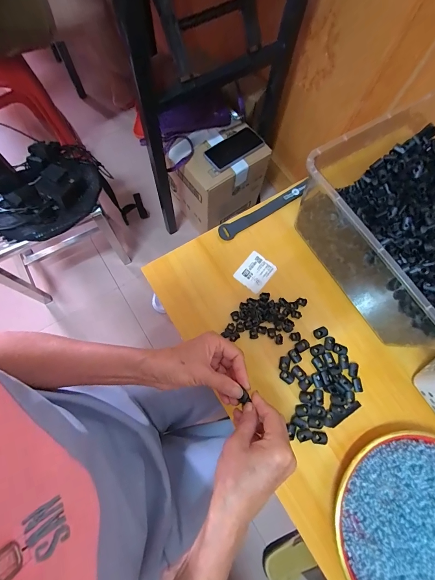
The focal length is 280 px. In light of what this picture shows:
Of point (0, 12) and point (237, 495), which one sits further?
point (0, 12)

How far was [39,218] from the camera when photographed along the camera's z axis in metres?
0.666

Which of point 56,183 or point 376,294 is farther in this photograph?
point 56,183

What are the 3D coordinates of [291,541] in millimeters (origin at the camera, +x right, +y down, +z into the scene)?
(197, 667, 749)

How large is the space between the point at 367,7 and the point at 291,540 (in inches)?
50.39

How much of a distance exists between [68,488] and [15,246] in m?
0.627

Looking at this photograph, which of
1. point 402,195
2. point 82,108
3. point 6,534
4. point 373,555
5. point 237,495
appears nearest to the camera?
point 6,534

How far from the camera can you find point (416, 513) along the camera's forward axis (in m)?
0.350

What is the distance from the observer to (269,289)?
1.463 feet

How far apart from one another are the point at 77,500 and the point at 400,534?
14.93 inches

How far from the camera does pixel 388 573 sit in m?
0.332

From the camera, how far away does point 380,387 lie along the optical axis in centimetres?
41.1

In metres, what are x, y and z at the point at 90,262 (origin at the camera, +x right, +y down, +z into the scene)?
(-0.444, -0.097, 0.986)

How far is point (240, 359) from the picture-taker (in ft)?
1.132

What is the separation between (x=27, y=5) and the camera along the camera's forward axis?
609 mm

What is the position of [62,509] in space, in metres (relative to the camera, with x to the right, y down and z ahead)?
(-0.113, 0.160, 0.206)

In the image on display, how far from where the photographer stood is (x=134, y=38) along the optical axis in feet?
2.039

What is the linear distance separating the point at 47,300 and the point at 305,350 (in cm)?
85.1

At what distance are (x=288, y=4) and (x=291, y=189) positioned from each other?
405 millimetres

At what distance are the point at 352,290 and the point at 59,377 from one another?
420 mm

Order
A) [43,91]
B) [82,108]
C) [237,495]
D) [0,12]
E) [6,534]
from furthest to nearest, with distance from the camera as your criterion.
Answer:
1. [82,108]
2. [43,91]
3. [0,12]
4. [237,495]
5. [6,534]

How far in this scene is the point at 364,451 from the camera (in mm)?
365

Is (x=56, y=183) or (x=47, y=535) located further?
(x=56, y=183)
